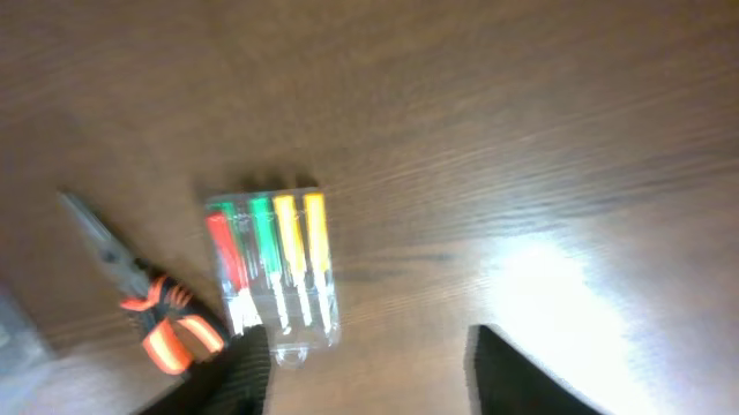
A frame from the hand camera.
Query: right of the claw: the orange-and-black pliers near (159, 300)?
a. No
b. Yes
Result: a. No
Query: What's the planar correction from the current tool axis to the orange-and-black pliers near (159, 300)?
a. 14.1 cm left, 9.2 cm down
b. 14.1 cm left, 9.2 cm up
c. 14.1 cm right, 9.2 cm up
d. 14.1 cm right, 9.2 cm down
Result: a. 14.1 cm left, 9.2 cm down
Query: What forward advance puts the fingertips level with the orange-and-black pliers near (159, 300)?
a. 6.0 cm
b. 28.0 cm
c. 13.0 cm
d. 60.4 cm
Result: c. 13.0 cm
